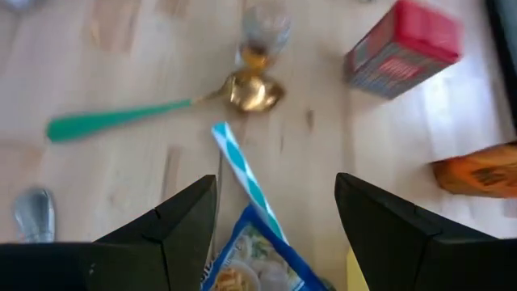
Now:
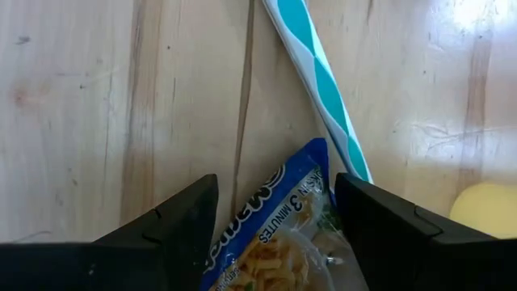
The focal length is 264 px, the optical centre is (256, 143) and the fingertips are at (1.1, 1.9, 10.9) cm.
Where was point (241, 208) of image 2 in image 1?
[214, 254]
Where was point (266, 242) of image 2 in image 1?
[226, 271]
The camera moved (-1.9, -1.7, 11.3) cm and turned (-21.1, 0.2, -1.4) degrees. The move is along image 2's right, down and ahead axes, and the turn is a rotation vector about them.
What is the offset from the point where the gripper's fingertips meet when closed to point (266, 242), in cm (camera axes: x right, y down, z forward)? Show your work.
Same point in image 1: (226, 271)
Lens distortion: small
Corrected for the turn = (226, 271) rotated by (21.1, -0.2, 1.4) degrees = (226, 164)
Shift in y = 164 - 242 = -78 px
Pixels from centre = 164 - 143 = 21 px
Depth = (focal length * move down - pixels from centre * move ahead) / shift = (264 * (-1.7) - 21 * 11.3) / (-78) = (-448.8 - 237.3) / (-78) = -686.1 / (-78) = 8.8 cm
Right of the camera = (x - centre x) * depth / focal length = (266 - 256) * 8.8 / 264 = 0.3 cm
Down from the camera = (y - centre y) * depth / focal length = (242 - 143) * 8.8 / 264 = 3.3 cm
Offset = (right, down, depth) - fingertips = (0.3, 3.3, 8.8) - (1.1, 1.9, 10.9) = (-0.8, 1.4, -2.1) cm
If I closed now, would that point be between the fingertips? maybe
